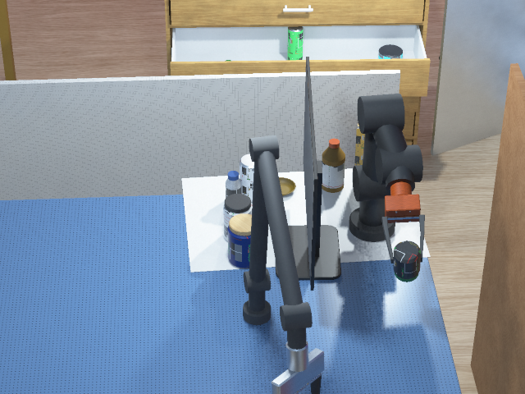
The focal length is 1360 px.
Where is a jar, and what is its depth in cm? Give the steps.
Pixel: (407, 261)
Opposite edges: (393, 261), (420, 261)
Size in the image = 420 - 393 = 27 px
True size: about 6.4 cm
Distance = focal length * true size / size in the image = 1360 * 6.4 / 27 = 322.4 cm
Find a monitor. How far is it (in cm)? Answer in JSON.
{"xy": [324, 232], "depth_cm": 362.3}
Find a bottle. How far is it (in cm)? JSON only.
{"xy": [333, 167], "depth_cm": 373.1}
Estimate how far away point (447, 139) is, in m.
5.16
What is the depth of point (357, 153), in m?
3.73
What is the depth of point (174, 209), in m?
3.72
